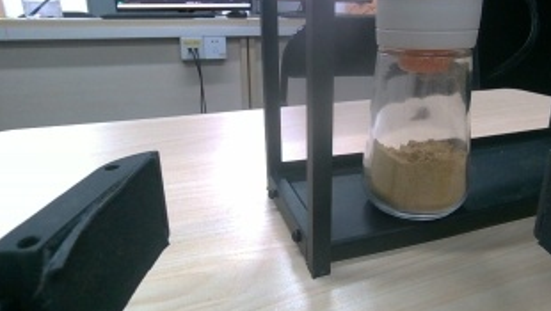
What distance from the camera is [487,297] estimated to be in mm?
204

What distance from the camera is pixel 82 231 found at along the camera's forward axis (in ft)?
0.216

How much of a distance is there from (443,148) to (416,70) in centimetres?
5.2

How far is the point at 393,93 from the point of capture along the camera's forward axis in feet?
0.780

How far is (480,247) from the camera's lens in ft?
0.818

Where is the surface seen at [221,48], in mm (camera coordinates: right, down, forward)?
(-223, -448, 1632)

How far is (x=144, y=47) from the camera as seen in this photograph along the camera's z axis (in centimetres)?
155.1

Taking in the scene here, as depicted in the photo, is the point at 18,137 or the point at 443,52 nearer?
the point at 443,52

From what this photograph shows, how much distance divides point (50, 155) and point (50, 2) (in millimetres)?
1402

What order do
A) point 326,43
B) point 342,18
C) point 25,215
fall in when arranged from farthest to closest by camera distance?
point 342,18
point 25,215
point 326,43

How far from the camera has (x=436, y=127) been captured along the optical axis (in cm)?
23.1

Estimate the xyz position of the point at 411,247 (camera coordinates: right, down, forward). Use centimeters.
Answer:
(9.1, 6.2, 25.3)

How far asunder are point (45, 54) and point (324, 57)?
156.0cm

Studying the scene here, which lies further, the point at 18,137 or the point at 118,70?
the point at 118,70

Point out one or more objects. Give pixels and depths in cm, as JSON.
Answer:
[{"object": "spice jar", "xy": [420, 93], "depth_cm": 22.8}]

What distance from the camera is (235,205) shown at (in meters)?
0.324

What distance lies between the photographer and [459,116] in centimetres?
23.4

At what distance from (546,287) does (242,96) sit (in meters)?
1.598
